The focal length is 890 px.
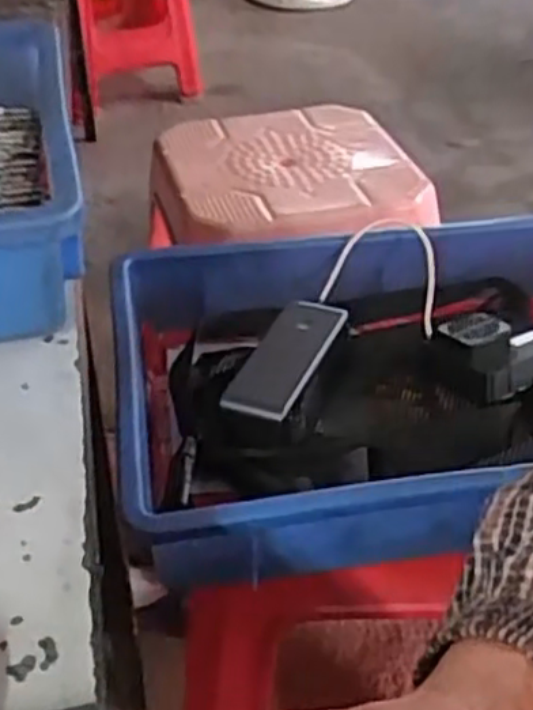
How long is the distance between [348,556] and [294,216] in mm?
481

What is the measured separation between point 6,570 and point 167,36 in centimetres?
256.6

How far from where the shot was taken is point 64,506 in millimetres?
369

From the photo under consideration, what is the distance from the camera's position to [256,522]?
48.5 cm

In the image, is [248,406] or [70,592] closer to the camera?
[70,592]

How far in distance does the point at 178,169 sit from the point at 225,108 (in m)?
1.836

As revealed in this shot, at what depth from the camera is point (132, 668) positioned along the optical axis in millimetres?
987

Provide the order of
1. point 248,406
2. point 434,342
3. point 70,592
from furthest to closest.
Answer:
point 434,342, point 248,406, point 70,592

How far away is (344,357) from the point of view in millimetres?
712

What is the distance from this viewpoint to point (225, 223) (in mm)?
936

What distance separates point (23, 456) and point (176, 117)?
90.00 inches

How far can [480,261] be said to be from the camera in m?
0.736

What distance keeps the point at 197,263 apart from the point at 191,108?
6.757 ft

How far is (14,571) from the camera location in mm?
345

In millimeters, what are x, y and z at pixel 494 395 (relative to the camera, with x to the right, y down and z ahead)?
(160, 28, 624)

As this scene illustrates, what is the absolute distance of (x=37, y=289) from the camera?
44.3 centimetres

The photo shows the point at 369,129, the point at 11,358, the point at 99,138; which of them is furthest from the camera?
the point at 99,138

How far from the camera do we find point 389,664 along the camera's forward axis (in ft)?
3.427

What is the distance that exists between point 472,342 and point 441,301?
0.380ft

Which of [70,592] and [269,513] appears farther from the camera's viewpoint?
[269,513]

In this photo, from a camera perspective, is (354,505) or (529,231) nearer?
(354,505)

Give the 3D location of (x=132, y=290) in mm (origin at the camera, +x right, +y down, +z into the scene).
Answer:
(-106, -51, 709)

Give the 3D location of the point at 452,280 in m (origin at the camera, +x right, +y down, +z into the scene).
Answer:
(0.154, -0.061, 0.739)
